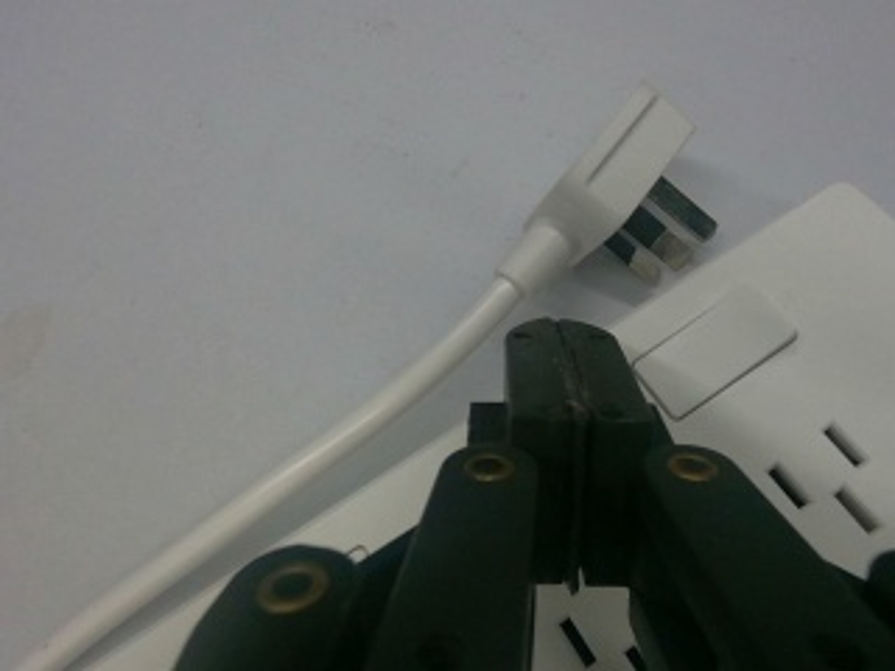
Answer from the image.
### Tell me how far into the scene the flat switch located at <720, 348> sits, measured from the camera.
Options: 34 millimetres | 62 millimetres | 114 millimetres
114 millimetres

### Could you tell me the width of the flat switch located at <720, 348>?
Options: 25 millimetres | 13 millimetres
13 millimetres

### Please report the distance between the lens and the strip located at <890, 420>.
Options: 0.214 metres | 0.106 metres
0.106 metres

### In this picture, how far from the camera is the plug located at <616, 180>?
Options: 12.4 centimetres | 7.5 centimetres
12.4 centimetres

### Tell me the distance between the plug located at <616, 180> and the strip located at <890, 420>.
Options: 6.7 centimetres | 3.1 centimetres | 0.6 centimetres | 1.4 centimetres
6.7 centimetres

